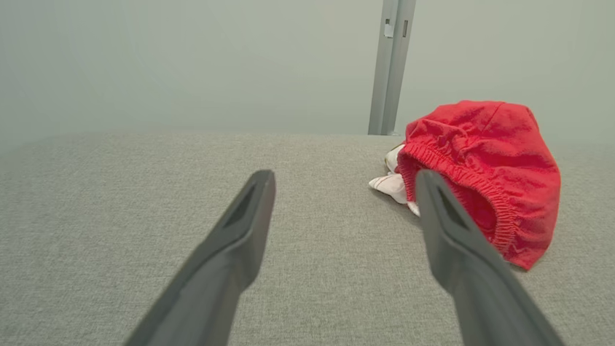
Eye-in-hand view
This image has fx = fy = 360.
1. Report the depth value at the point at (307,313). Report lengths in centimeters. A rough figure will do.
25
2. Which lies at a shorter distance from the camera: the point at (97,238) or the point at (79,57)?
point at (97,238)
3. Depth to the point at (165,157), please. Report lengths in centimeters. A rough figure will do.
43
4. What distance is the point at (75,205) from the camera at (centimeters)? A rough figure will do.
35
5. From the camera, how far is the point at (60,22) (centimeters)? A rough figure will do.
73
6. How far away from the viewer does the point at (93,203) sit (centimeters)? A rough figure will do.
35
